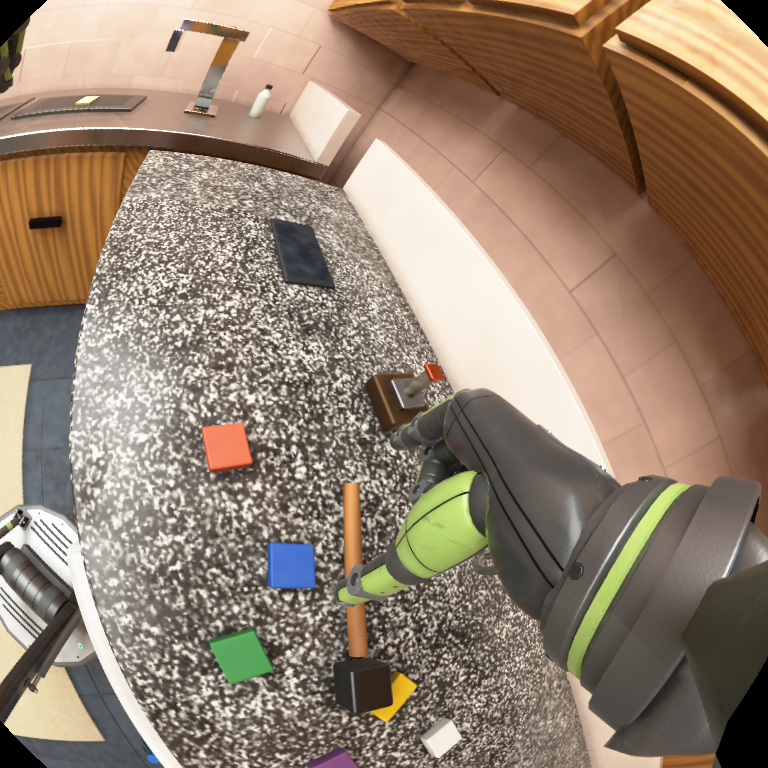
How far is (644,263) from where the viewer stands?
0.60 meters

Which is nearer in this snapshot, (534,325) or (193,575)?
(193,575)

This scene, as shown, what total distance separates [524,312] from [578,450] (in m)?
0.26

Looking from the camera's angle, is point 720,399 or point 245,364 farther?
point 720,399

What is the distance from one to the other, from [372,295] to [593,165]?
86.0 cm

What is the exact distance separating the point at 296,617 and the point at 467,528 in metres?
0.30

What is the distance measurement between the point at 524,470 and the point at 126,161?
1.35 metres

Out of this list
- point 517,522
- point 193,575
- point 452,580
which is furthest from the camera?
point 452,580

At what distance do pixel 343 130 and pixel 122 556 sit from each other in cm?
129.9

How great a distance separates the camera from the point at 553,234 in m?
0.81

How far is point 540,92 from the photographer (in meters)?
0.47

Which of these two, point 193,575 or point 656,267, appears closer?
point 193,575

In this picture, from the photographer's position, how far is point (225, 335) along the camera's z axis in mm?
401

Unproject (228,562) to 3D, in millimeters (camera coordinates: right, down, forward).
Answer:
(-166, 190, 260)

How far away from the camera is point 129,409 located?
0.894 feet

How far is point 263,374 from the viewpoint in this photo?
408mm

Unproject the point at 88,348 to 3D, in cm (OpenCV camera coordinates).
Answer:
(-37.8, -4.5, 26.3)

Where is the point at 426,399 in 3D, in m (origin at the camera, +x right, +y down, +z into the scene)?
(0.080, 0.029, 0.577)

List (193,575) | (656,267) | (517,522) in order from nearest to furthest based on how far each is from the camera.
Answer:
1. (517,522)
2. (193,575)
3. (656,267)

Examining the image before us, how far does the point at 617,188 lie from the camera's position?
0.61 m

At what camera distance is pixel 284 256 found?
21.43 inches

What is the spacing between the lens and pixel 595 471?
0.07 meters

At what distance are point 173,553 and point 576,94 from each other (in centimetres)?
100.5
